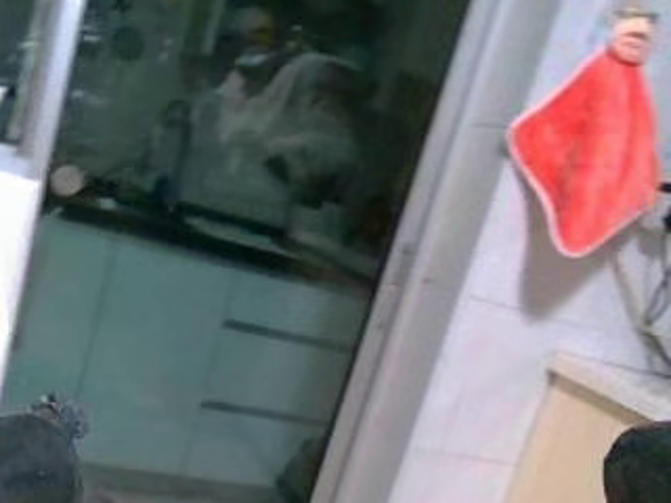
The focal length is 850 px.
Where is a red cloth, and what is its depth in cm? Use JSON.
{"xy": [583, 147], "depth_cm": 111.7}
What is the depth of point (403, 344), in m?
1.275
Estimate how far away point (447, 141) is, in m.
1.217
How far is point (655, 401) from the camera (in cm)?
114.9
